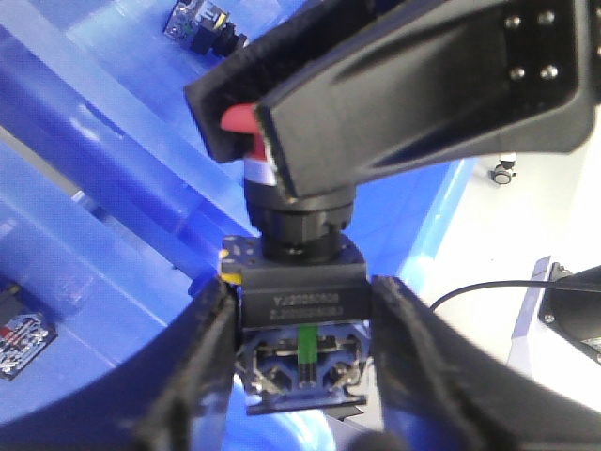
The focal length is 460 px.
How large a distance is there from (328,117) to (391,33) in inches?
0.77

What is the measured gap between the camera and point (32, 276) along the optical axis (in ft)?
0.765

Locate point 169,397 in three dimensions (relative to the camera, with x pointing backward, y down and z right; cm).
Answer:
(-6.6, 2.8, -1.9)

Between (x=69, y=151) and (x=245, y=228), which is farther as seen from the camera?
(x=69, y=151)

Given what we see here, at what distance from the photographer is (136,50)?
0.378m

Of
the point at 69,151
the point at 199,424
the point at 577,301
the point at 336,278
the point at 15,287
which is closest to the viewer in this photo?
the point at 199,424

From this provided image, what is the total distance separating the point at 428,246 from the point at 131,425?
0.212 metres

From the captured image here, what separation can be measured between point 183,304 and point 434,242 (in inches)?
5.52

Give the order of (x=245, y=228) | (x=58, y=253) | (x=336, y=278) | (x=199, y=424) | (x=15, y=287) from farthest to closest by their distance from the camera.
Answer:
1. (x=15, y=287)
2. (x=245, y=228)
3. (x=58, y=253)
4. (x=336, y=278)
5. (x=199, y=424)

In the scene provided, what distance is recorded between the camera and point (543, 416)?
6.0cm

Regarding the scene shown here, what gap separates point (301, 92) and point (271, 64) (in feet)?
0.122

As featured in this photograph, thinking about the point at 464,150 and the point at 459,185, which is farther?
the point at 459,185

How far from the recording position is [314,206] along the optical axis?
0.356 ft

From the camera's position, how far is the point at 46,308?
27.1cm

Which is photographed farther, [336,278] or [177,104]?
[177,104]

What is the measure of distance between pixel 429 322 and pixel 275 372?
45mm

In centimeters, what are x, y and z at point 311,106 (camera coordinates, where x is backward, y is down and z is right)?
(-8.7, -1.8, 0.2)

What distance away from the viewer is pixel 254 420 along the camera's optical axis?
201mm

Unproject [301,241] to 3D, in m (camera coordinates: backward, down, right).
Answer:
(-0.112, 0.009, 0.000)

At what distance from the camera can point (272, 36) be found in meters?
0.116

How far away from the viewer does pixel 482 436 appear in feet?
0.196

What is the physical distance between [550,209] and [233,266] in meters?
1.867

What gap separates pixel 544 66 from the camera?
99 millimetres
